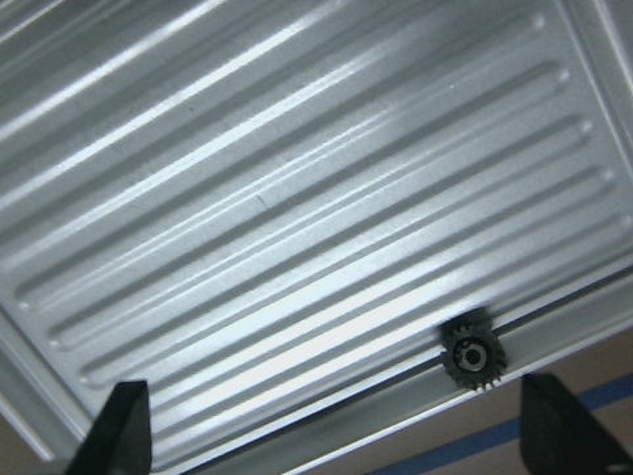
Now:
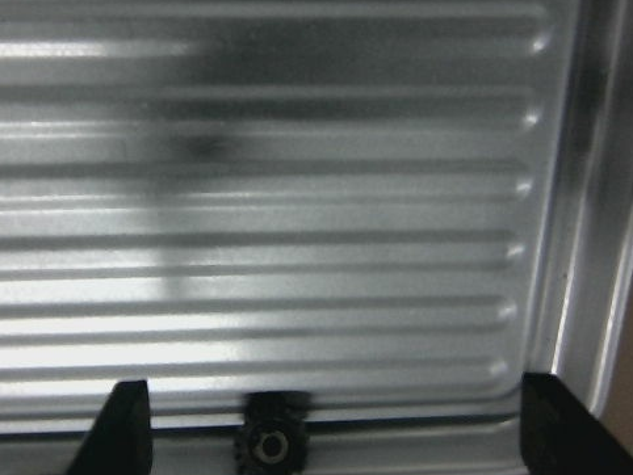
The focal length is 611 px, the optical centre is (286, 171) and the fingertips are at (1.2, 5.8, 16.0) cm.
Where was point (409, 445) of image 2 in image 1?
[584, 312]
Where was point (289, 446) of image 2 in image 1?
[486, 351]
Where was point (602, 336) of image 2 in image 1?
out of view
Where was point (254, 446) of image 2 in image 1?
[459, 362]
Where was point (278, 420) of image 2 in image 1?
[467, 336]
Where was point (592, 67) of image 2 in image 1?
out of view
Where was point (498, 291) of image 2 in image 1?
[590, 163]
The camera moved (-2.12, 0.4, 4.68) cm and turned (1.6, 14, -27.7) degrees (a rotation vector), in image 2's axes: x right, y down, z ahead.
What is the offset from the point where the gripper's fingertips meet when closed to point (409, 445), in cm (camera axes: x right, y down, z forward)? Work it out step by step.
Match in image 1: (584, 312)
Lens distortion: small
Without the rotation = (584, 312) rotated by (-1.6, -14, 27.7) degrees = (328, 401)
Disparity in x = 328 - 409 = -81 px
Pixels from centre = 328 - 286 = 42 px
Depth = (focal length * move right - pixels from centre * move ahead) / disparity = (611 * (-2.12) - 42 * 4.68) / (-81) = (-1295.32 - 196.56) / (-81) = -1491.88 / (-81) = 18.4 cm
Right of the camera = (x - centre x) * depth / focal length = (409 - 286) * 18.4 / 611 = 3.7 cm
Down from the camera = (y - centre y) * depth / focal length = (445 - 171) * 18.4 / 611 = 8.3 cm
From the fingertips = (right, down, depth) - fingertips = (3.7, 8.3, 18.4) - (1.2, 5.8, 16.0) = (2.5, 2.5, 2.4) cm
Would closing now pinch that exact spot? no
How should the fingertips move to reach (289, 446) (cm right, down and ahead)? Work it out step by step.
Match in image 1: (486, 351)
Lens distortion: small
Without the rotation = (486, 351) rotated by (-1.6, -14, 27.7) degrees = (230, 400)
Disparity in x = 230 - 289 = -59 px
Pixels from centre = 230 - 286 = -56 px
Depth = (focal length * move right - pixels from centre * move ahead) / disparity = (611 * (-2.12) - (-56) * 4.68) / (-59) = (-1295.32 - (-262.08)) / (-59) = -1033.24 / (-59) = 17.5 cm
Right of the camera = (x - centre x) * depth / focal length = (289 - 286) * 17.5 / 611 = 0.1 cm
Down from the camera = (y - centre y) * depth / focal length = (446 - 171) * 17.5 / 611 = 7.9 cm
From the fingertips = (right, down, depth) - fingertips = (0.1, 7.9, 17.5) - (1.2, 5.8, 16.0) = (-1.1, 2.1, 1.5) cm
Would closing now pinch that exact spot? no
